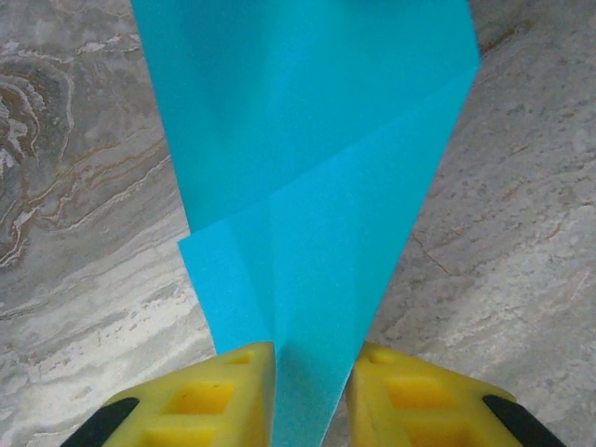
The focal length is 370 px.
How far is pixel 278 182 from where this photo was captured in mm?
113

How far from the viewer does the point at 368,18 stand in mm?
104

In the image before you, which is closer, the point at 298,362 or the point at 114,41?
the point at 298,362

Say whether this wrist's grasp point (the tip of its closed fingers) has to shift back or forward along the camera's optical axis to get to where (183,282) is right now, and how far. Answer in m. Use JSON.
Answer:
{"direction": "forward", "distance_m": 0.028}

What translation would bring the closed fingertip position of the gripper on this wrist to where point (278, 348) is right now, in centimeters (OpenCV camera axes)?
(-0.8, 0.1, 1.1)

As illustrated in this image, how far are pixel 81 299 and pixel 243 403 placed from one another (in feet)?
0.30

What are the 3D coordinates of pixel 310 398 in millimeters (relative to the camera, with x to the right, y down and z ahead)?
(2, 47, 98)

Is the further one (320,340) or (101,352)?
(101,352)

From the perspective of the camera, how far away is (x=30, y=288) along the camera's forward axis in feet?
0.42

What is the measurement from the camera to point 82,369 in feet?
0.41

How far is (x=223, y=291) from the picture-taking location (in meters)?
0.11

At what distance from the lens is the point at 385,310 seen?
0.368 feet

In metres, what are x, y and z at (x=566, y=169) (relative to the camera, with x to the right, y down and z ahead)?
(0.078, -0.016, 0.107)

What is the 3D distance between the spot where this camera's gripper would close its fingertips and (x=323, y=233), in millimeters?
34

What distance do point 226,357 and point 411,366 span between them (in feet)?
0.13

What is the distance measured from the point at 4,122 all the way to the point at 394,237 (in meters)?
0.14

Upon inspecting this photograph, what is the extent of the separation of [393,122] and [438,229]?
0.04 meters

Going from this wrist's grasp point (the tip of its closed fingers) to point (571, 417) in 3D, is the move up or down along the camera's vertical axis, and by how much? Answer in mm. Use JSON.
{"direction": "down", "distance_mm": 21}

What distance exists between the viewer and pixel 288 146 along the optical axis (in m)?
0.11

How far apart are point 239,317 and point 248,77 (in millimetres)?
75

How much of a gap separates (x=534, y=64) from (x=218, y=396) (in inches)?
4.92

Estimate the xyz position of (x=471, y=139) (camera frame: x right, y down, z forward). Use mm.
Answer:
(52, -26, 111)

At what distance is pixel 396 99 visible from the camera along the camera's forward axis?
4.02 inches

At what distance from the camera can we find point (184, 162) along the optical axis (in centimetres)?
12.1

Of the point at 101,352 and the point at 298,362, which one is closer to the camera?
the point at 298,362
